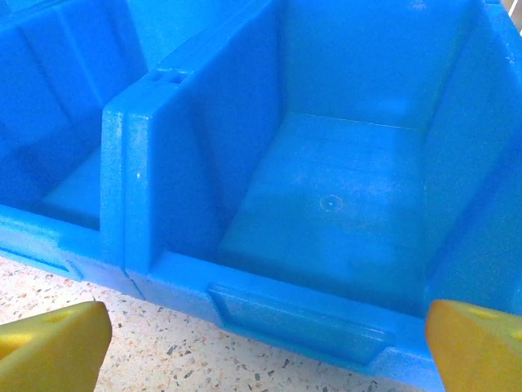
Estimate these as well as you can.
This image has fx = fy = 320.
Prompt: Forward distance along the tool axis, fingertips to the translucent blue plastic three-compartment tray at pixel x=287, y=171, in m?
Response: 0.170 metres or so.

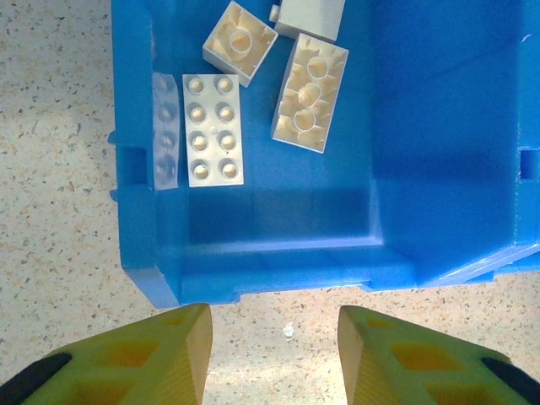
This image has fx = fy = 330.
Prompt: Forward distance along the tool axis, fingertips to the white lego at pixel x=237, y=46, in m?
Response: 0.137 metres or so.

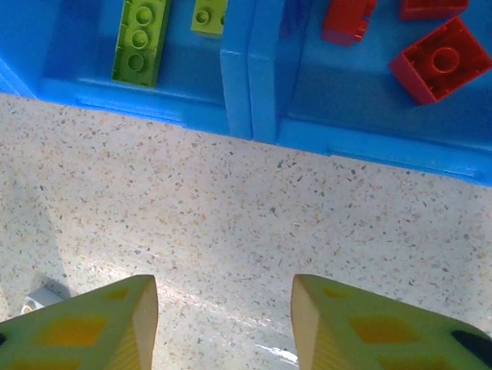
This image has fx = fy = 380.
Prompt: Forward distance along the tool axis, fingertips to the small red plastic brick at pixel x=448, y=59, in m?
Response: 0.125 metres or so.

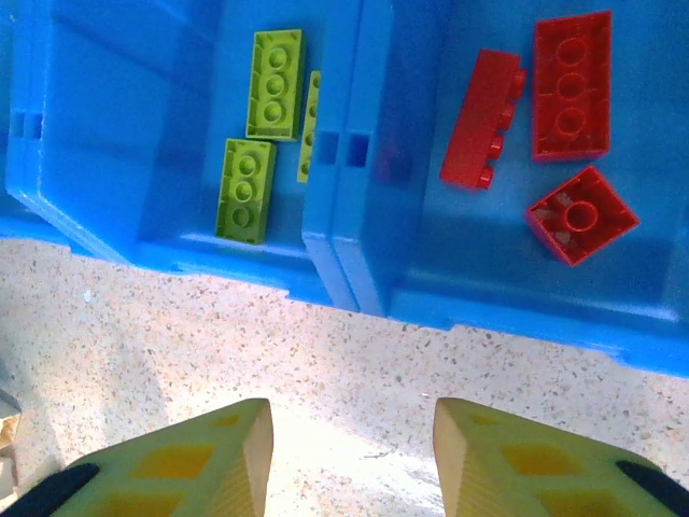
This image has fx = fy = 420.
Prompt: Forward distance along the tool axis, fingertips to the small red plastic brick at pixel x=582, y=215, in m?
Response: 0.105 metres or so.

